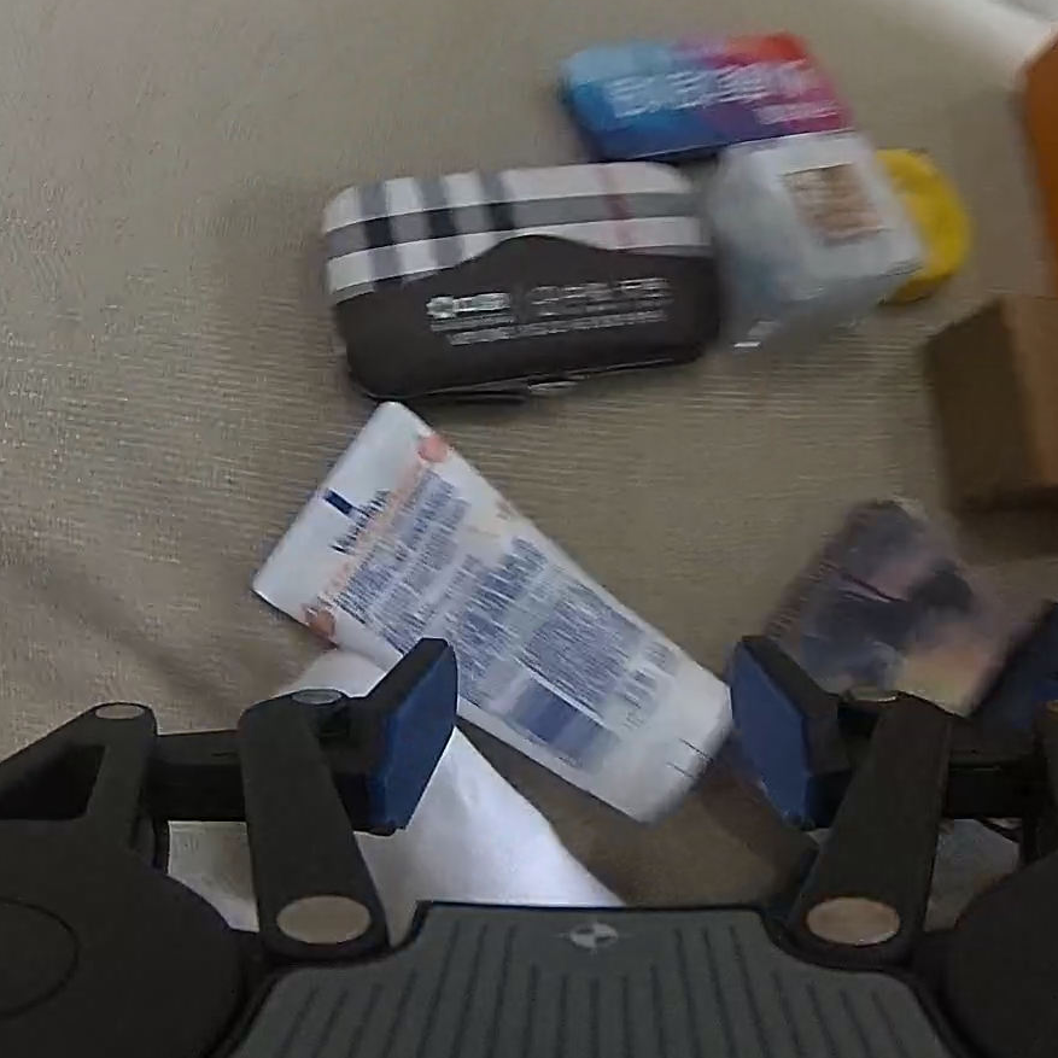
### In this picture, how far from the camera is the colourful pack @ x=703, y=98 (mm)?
261

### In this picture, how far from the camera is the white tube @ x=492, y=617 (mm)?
207

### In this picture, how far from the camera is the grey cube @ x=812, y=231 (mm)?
221

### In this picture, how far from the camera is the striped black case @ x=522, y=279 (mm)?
217

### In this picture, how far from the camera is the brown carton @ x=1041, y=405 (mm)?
231

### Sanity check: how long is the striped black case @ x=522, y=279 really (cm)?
10.5

